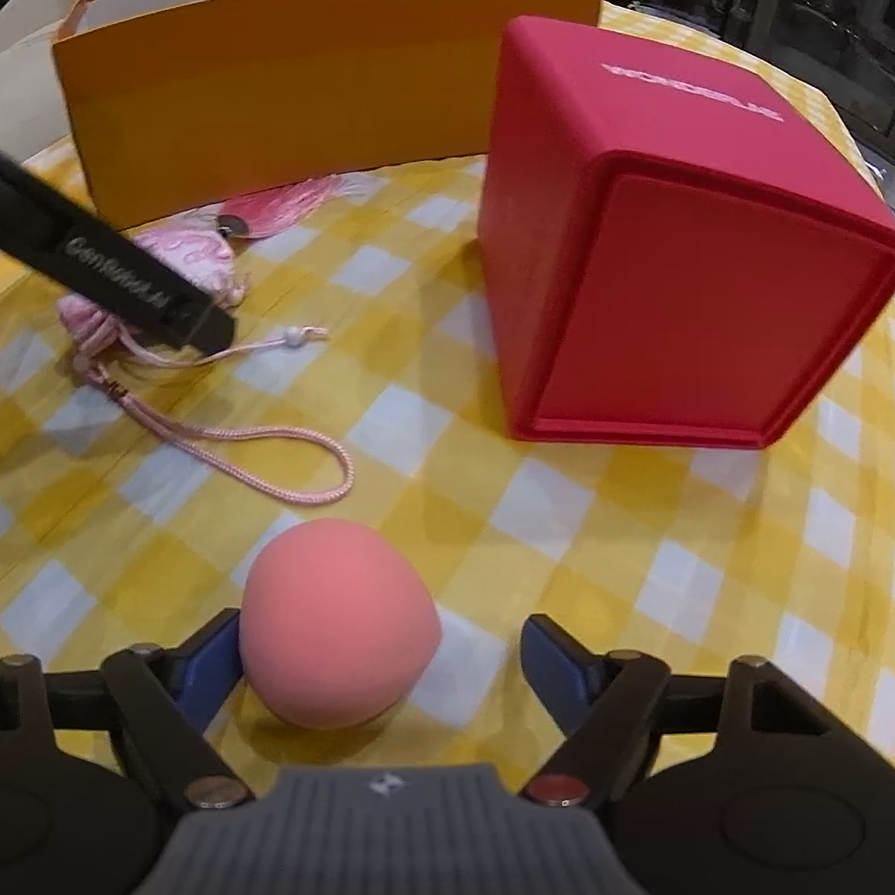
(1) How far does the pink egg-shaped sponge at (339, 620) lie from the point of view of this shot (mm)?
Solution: That's 122 mm.
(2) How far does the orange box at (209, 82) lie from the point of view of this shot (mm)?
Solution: That's 217 mm.
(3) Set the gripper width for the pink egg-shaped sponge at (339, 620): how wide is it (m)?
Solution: Around 0.045 m across.
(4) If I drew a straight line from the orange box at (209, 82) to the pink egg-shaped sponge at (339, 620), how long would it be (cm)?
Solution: I get 25.0 cm.
